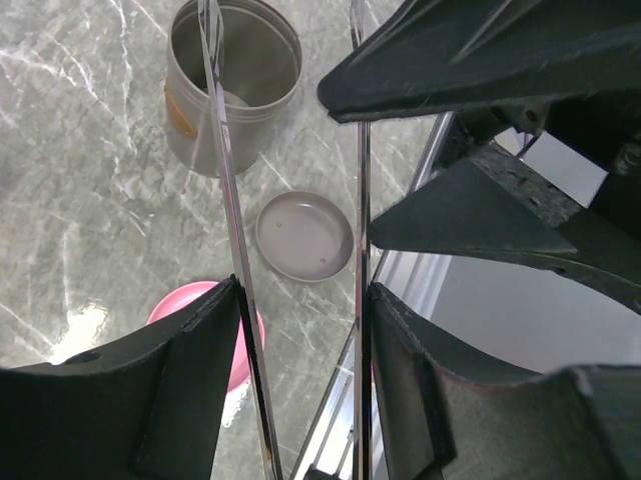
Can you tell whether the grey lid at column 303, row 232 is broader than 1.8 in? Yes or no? Yes.
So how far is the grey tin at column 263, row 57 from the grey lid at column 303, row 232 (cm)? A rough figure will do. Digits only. 19
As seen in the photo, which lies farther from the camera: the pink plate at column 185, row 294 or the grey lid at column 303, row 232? grey lid
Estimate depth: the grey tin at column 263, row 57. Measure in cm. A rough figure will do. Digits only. 36
